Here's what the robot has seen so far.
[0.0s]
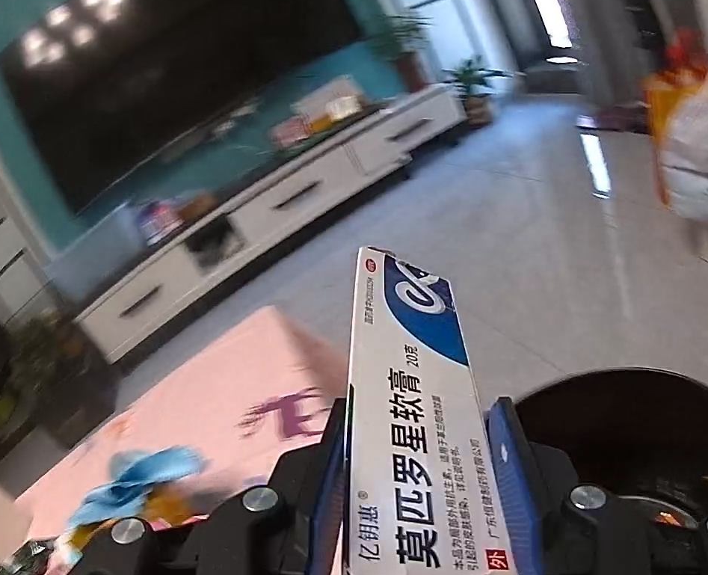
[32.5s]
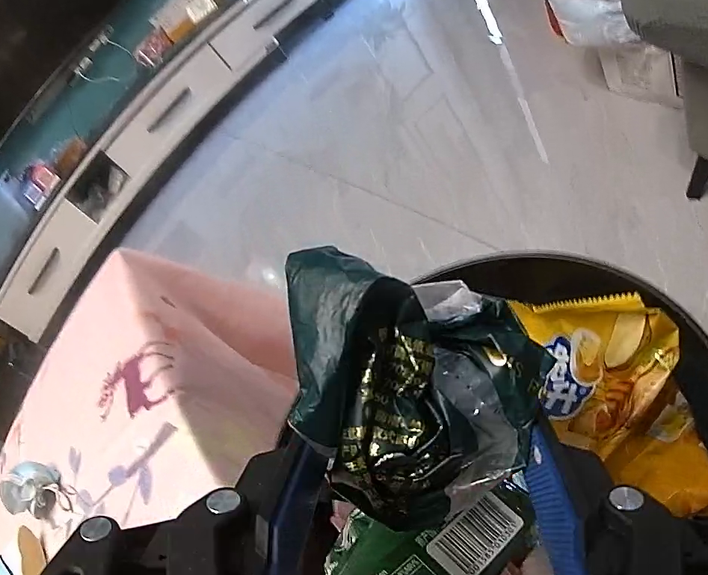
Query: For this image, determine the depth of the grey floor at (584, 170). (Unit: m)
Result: Depth: 0.734 m.
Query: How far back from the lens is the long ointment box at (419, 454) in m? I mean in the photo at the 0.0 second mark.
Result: Looks like 0.104 m.
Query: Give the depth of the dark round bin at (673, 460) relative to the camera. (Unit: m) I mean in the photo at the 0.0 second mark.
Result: About 0.285 m from the camera.
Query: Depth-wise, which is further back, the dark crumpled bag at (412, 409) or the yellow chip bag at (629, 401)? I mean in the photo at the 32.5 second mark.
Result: The yellow chip bag is deeper.
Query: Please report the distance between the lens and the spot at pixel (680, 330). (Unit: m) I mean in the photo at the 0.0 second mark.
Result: 0.747 m.
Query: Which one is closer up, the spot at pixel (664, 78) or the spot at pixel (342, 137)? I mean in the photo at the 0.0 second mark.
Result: The spot at pixel (664, 78) is closer to the camera.
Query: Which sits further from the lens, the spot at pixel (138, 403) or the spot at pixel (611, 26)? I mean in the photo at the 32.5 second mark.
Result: It would be the spot at pixel (611, 26).
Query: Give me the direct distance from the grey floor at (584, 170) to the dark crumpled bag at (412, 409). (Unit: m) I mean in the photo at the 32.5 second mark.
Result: 0.783 m or so.
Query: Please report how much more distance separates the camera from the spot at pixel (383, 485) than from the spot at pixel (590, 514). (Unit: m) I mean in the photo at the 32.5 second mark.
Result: Roughly 0.031 m farther from the camera.
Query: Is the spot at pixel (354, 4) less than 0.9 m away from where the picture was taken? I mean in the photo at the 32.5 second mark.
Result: No
